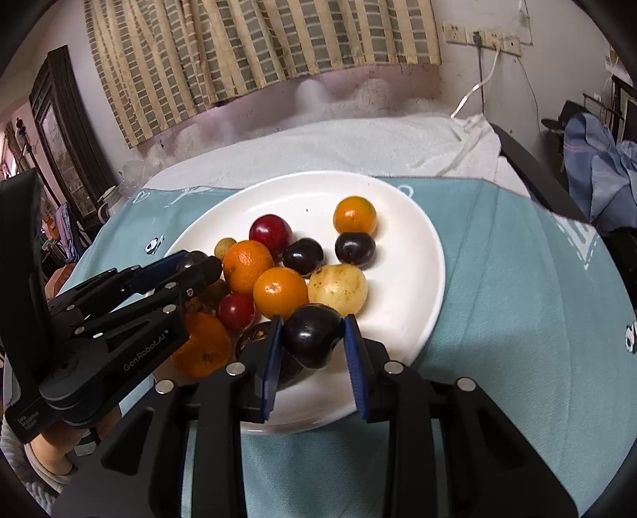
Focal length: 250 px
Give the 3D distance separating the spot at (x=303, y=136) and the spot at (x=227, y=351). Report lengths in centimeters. 41.2
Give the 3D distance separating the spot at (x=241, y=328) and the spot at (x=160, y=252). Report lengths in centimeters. 21.3
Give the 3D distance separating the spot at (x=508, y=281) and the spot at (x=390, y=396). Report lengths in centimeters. 13.0
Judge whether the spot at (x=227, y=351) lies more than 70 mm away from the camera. Yes.
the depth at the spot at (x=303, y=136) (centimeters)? 43.0
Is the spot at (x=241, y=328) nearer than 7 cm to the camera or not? No.
